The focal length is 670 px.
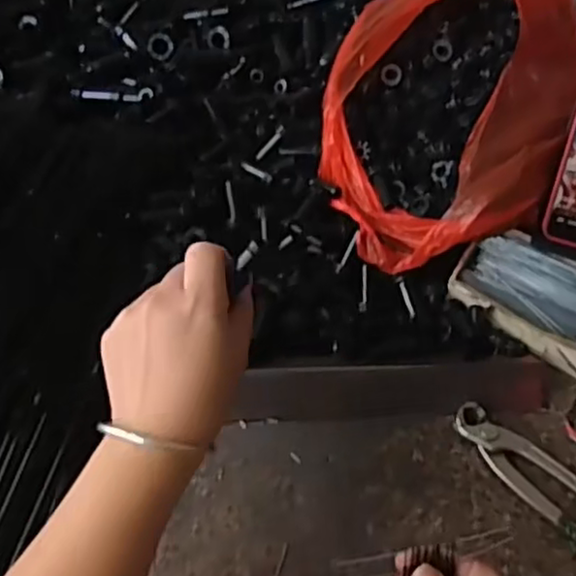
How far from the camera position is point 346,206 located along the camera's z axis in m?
0.53

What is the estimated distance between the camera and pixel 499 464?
0.47 metres

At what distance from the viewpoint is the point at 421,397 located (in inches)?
19.57

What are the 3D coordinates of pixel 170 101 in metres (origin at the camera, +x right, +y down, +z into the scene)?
(-0.099, -0.165, 0.592)

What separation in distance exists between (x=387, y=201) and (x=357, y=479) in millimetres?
204

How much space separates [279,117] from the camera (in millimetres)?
575

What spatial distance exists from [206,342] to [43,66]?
426 millimetres

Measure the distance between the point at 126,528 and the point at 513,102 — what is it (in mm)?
400

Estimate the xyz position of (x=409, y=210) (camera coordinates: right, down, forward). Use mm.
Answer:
(97, -61, 515)

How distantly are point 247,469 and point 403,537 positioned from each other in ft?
0.37

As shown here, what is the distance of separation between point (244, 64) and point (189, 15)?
0.375ft

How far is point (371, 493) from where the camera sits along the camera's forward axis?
1.514 feet

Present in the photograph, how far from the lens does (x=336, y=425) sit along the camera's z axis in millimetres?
489

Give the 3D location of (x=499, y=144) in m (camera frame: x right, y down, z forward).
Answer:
(0.169, -0.114, 0.504)

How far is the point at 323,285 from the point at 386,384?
0.09 metres

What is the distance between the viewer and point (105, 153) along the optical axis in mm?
545

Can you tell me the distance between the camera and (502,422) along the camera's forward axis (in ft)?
1.61

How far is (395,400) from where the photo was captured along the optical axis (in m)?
0.49

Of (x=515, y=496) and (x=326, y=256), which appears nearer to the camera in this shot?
(x=515, y=496)
